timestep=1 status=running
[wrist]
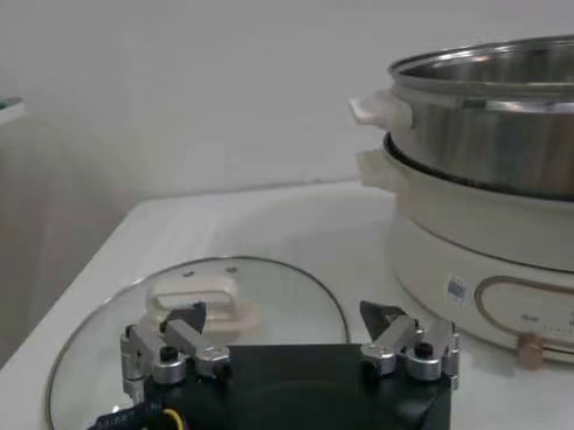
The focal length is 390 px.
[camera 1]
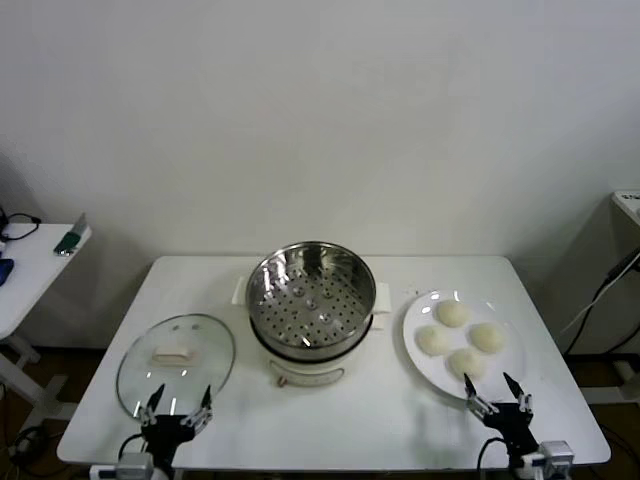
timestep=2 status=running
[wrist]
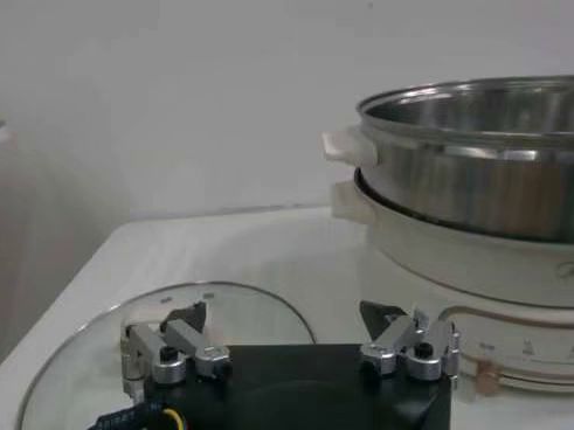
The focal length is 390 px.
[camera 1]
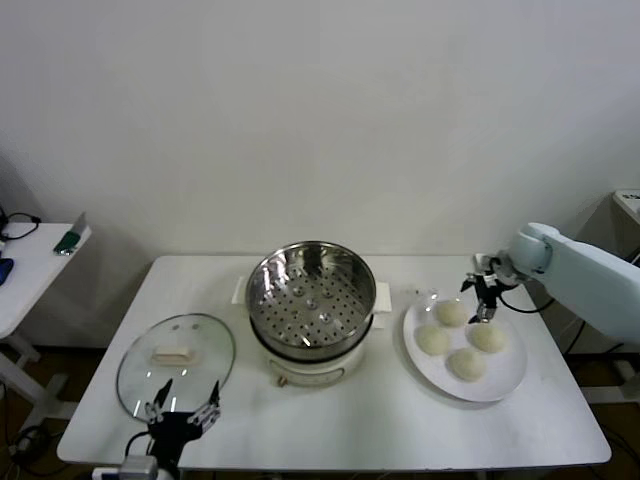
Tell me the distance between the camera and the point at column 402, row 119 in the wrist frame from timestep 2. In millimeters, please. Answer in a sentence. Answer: The point at column 402, row 119 in the wrist frame from timestep 2 sits 460 mm from the camera.
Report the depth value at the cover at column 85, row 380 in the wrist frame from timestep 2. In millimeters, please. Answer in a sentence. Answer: The distance from the camera to the cover at column 85, row 380 in the wrist frame from timestep 2 comes out to 369 mm.
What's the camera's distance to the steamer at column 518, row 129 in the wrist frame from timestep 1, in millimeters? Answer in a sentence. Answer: The camera sees the steamer at column 518, row 129 in the wrist frame from timestep 1 at a depth of 247 mm.
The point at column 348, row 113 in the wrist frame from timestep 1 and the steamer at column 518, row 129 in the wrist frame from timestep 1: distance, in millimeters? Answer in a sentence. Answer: The real-world distance between the point at column 348, row 113 in the wrist frame from timestep 1 and the steamer at column 518, row 129 in the wrist frame from timestep 1 is approximately 422 mm.
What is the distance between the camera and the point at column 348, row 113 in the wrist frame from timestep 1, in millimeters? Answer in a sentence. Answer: Looking through the camera, the point at column 348, row 113 in the wrist frame from timestep 1 is about 651 mm away.
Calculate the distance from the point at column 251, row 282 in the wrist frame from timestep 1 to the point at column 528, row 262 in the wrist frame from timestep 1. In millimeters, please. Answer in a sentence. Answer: distance from the point at column 251, row 282 in the wrist frame from timestep 1 to the point at column 528, row 262 in the wrist frame from timestep 1 is roughly 275 mm
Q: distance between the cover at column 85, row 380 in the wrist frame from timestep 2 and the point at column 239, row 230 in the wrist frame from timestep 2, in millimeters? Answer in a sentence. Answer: In the real scene, the cover at column 85, row 380 in the wrist frame from timestep 2 and the point at column 239, row 230 in the wrist frame from timestep 2 are separated by 337 mm, point to point.
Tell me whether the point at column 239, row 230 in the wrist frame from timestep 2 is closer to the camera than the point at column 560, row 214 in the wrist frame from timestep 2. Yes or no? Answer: no
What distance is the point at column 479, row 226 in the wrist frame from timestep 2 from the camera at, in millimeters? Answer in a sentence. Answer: The scene depth at the point at column 479, row 226 in the wrist frame from timestep 2 is 275 mm.
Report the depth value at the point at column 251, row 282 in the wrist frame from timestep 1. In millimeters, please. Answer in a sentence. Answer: The distance from the camera to the point at column 251, row 282 in the wrist frame from timestep 1 comes out to 449 mm.
